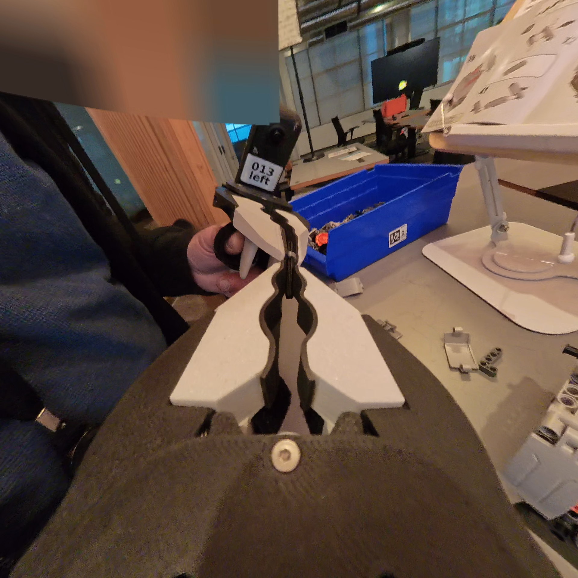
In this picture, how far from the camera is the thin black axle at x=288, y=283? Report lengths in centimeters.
12.8
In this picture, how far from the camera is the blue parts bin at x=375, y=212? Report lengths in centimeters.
37.1
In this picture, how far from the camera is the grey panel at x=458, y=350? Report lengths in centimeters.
26.0
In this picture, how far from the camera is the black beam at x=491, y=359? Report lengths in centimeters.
23.9
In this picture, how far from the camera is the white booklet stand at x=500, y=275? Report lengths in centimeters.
32.3
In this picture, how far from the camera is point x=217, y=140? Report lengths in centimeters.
485.8
